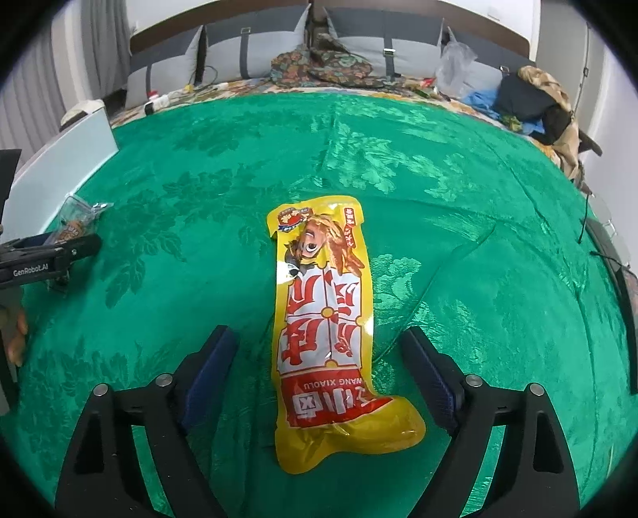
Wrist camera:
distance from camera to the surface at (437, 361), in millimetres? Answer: 81 millimetres.
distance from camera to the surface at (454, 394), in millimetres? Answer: 63 millimetres.
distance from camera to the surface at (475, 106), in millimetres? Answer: 737 millimetres.
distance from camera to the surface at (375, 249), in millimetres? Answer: 152 millimetres.
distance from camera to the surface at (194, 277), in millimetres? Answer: 141 millimetres.
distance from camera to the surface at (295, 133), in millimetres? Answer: 265 millimetres.
